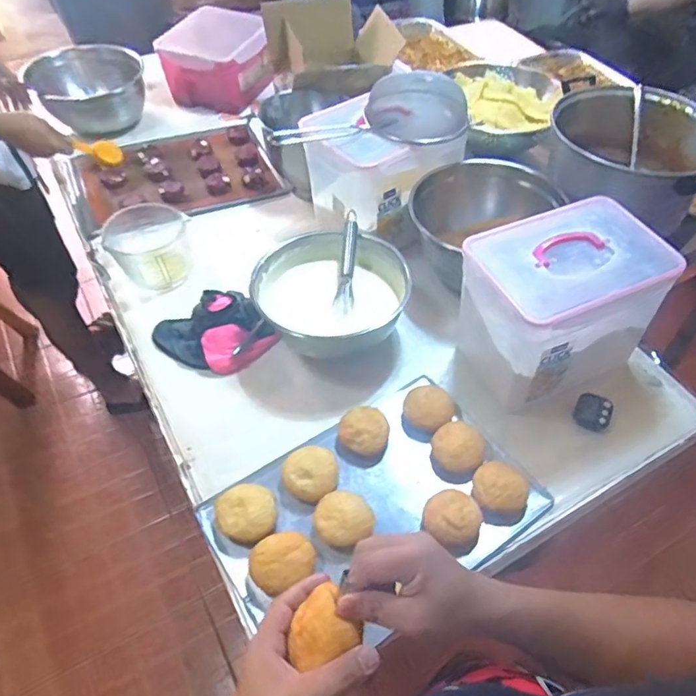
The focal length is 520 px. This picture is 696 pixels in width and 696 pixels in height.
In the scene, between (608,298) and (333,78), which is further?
(333,78)

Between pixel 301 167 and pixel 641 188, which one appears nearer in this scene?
pixel 641 188

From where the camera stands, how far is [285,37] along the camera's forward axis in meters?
1.324

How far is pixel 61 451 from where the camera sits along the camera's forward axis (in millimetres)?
1778

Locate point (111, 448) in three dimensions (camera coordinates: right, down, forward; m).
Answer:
(-0.758, 0.345, 1.797)

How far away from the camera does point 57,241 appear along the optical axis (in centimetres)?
143.1

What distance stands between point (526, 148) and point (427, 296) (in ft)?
1.348

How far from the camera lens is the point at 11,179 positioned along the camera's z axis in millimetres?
1310

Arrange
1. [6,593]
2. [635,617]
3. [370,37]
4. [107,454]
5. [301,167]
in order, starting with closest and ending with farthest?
[635,617] → [301,167] → [370,37] → [6,593] → [107,454]

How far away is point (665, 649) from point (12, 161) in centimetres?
151.6

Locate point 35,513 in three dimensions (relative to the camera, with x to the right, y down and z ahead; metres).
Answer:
(-0.916, 0.506, 1.637)

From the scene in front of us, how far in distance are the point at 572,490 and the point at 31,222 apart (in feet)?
4.390

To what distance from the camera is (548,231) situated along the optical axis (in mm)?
832

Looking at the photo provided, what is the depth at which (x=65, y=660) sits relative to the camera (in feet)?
4.565

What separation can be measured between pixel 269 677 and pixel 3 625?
1.485 meters

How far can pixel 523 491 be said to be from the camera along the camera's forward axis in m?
0.729

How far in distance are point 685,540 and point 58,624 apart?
1.778m

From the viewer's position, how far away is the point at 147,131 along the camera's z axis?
1469 millimetres

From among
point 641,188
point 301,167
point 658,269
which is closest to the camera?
point 658,269

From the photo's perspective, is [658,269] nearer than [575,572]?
Yes

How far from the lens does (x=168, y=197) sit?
127.8cm

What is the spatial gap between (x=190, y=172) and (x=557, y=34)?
1836mm

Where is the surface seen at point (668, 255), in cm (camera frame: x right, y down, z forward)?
(47.9, -13.6, 74.4)
